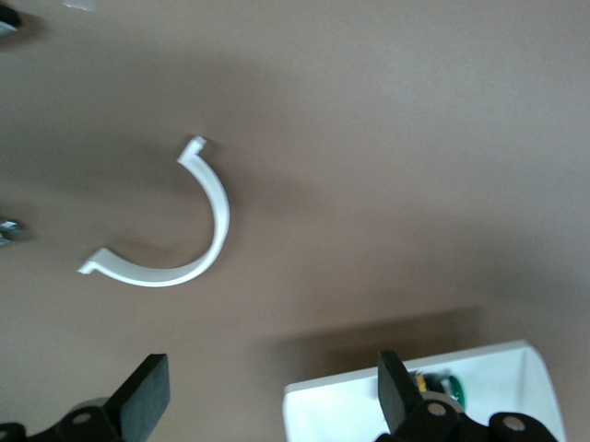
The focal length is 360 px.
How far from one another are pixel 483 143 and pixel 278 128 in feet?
0.655

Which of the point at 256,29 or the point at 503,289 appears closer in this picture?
the point at 256,29

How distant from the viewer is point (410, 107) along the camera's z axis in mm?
332

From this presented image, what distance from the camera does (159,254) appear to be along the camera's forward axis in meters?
0.389

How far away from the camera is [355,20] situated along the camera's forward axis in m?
0.302

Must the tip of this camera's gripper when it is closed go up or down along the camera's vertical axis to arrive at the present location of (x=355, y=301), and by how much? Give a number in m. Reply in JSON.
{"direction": "down", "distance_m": 0.028}

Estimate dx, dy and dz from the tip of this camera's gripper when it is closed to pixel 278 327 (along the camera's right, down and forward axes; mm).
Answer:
(-13, 62, 268)

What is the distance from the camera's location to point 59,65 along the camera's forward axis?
312 millimetres

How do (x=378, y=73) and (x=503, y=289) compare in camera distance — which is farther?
(x=503, y=289)

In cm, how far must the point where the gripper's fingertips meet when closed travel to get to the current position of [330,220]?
22.7

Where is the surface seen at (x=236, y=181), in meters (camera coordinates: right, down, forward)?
(-0.061, -0.043, 0.358)

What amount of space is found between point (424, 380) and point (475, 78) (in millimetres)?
312

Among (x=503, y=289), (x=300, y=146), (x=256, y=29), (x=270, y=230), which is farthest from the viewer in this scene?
(x=503, y=289)

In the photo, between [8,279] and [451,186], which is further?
[8,279]

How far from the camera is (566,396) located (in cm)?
48.9

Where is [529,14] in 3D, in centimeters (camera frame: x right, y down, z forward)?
(19.8, -18.0, 30.3)

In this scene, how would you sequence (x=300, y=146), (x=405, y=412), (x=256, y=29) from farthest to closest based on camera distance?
(x=300, y=146) → (x=256, y=29) → (x=405, y=412)

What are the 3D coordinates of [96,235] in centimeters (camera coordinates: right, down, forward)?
(-21.5, 1.1, 37.9)

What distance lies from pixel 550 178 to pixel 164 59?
1.282 feet

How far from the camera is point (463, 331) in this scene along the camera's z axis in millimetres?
440

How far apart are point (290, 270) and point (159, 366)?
0.868 feet

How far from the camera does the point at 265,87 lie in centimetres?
32.3

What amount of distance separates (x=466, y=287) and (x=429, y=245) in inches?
3.01

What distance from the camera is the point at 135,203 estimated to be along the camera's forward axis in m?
0.365

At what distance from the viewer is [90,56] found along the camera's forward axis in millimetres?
309

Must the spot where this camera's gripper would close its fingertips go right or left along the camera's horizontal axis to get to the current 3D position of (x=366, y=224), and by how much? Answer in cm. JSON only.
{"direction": "right", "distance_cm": 8.3}

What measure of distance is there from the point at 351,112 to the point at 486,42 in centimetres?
13.0
